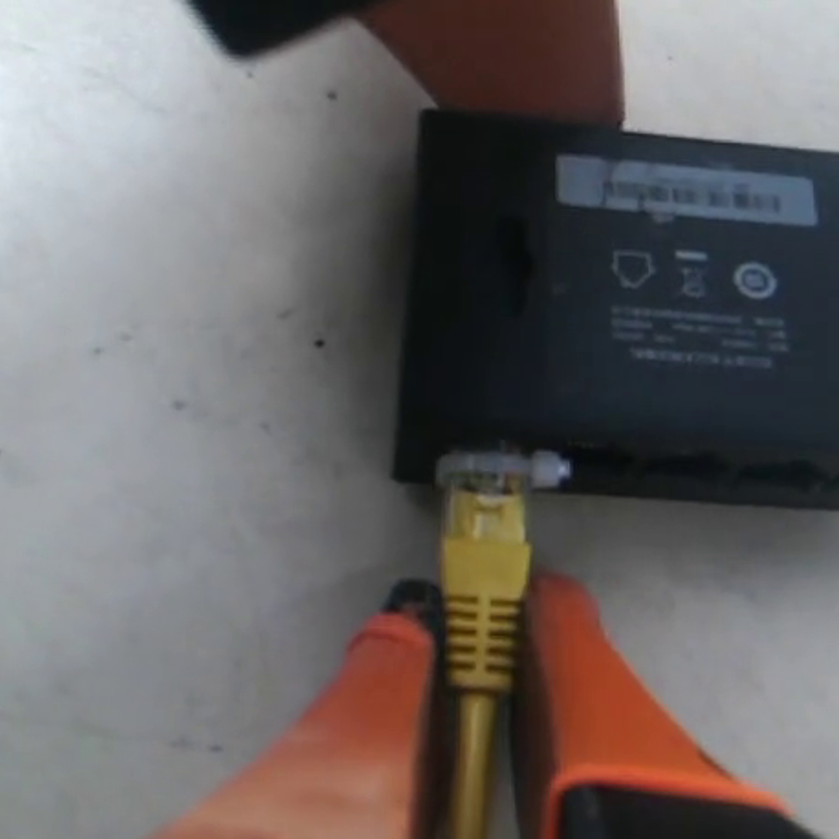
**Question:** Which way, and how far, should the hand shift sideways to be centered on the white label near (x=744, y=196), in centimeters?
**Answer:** I'd say 3.8 cm right.

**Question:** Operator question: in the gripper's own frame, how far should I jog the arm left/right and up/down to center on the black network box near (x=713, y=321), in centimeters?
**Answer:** It's 3.1 cm right and 3.9 cm up.

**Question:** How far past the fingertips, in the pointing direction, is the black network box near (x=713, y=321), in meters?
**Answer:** Approx. 0.018 m.

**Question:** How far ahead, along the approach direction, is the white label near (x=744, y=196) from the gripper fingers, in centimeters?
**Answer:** It's 3.1 cm.

